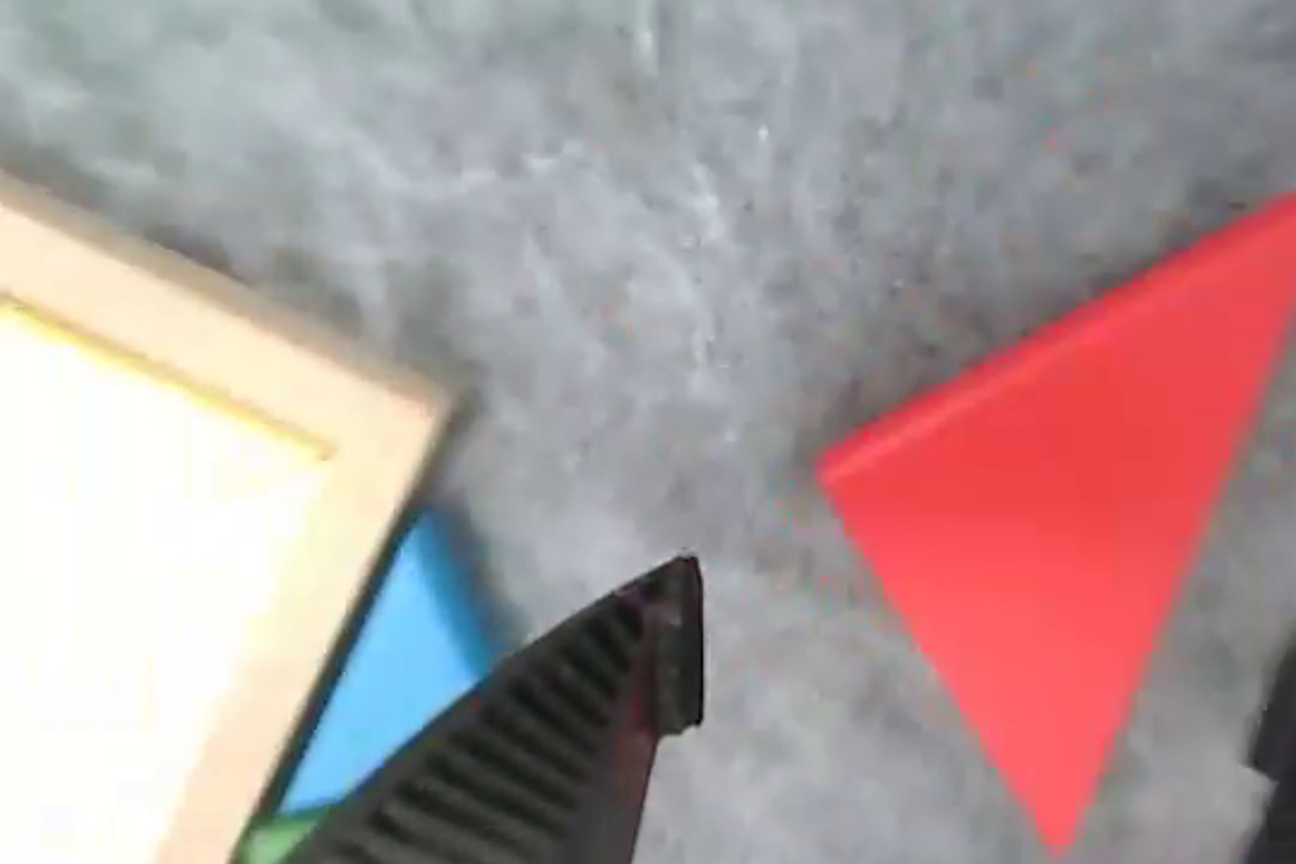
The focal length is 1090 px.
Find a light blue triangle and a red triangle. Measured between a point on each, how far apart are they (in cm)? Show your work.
Light blue triangle: at (423, 649), depth: about 14.0 cm
Red triangle: at (1026, 507), depth: about 13.5 cm
Offset in the image plane: about 7.8 cm
Depth offset = 14.0 - 13.5 = 0.5 cm
Straight-line distance = sqrt(offset in the image plane^2 + depth offset^2) = sqrt(7.8^2 + 0.5^2) = 7.8 cm
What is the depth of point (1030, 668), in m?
0.14
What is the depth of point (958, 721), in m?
0.15
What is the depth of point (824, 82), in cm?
12.6
